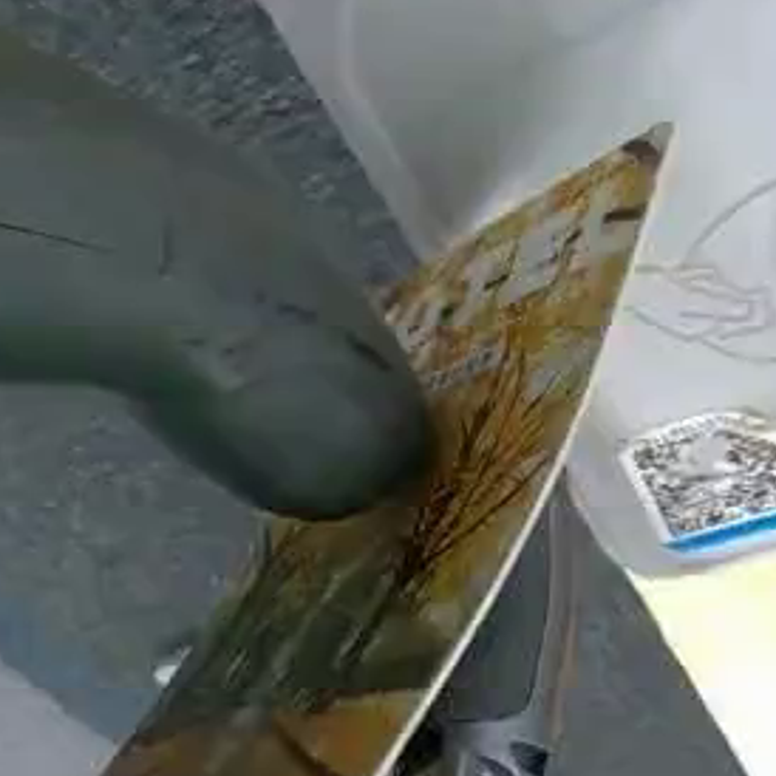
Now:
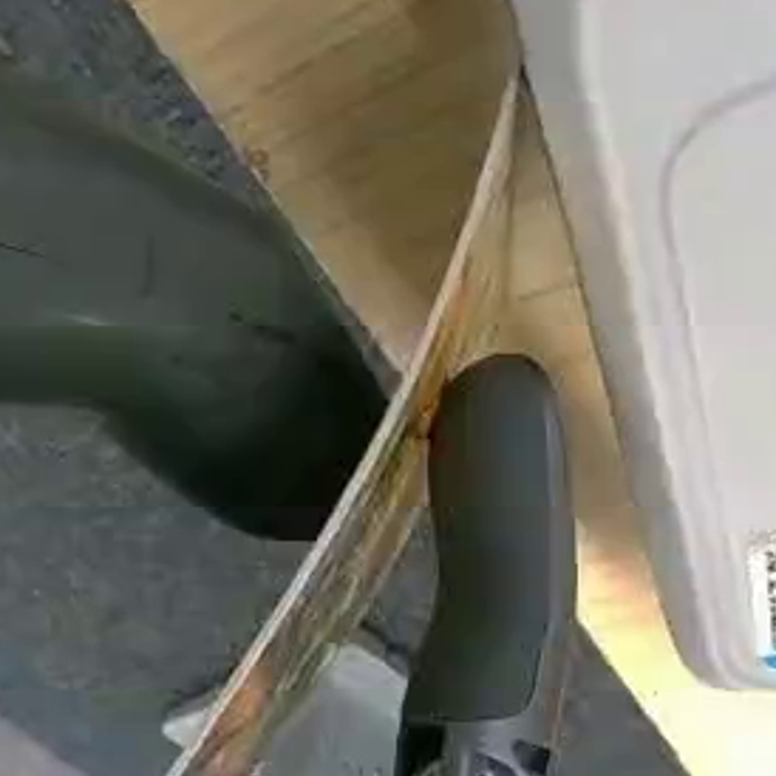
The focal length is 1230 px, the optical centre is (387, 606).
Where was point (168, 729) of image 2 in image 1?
[159, 675]
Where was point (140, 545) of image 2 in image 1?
[140, 491]
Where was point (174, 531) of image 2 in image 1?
[174, 477]
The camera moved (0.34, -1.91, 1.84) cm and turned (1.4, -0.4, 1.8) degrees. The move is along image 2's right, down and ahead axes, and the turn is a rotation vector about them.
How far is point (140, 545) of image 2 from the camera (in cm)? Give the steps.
In image 1: (140, 491)
Lens distortion: small
With the camera's turn undone = (140, 491) rotated by (-1.4, 0.4, -1.8) degrees = (146, 529)
Shift in y = 529 - 545 = -16 px
Pixels from centre = 529 - 606 = -77 px
Depth = (focal length × move down - pixels from centre × move ahead) / shift = (1230 × (-1.91) - (-77) × 1.84) / (-16) = (-2349.3 - (-141.68)) / (-16) = -2207.62 / (-16) = 138.0 cm
